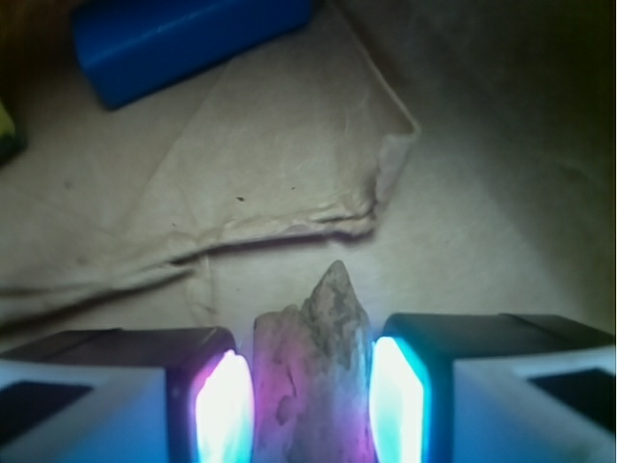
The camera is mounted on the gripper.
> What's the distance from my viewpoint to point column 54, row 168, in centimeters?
6.6 centimeters
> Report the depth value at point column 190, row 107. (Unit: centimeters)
7.0 centimeters
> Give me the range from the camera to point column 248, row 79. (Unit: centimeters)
7.2 centimeters
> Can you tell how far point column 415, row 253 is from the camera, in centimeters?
5.7 centimeters
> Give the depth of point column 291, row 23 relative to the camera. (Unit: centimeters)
7.4 centimeters
